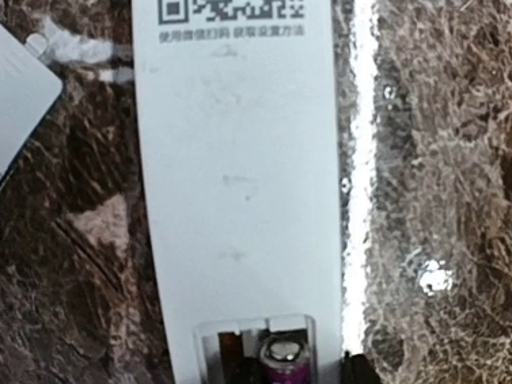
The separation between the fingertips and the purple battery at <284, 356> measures 1.1 centimeters.
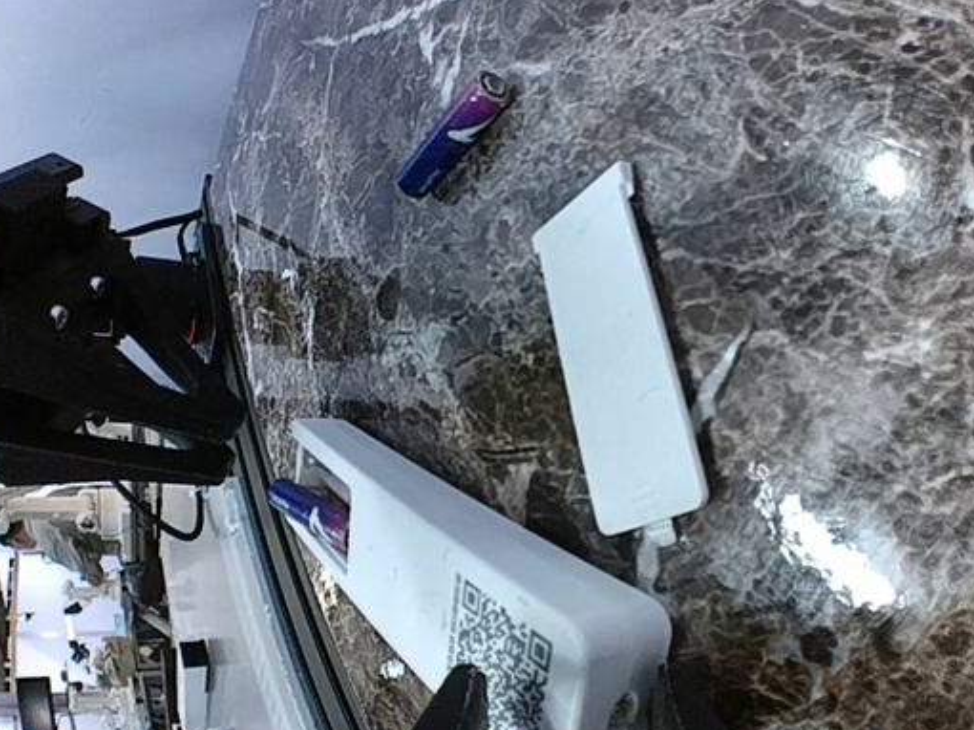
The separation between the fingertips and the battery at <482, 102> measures 12.4 centimeters.
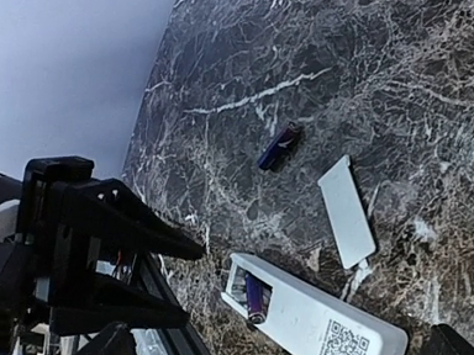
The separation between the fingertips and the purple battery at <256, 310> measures 15.8 centimeters.
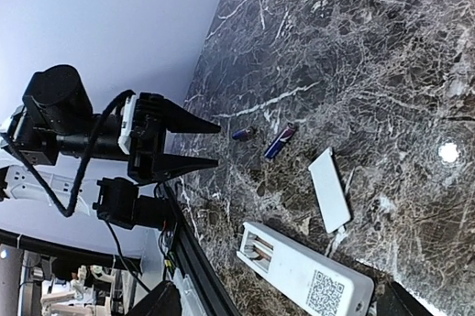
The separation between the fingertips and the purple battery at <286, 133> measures 20.3 centimeters.
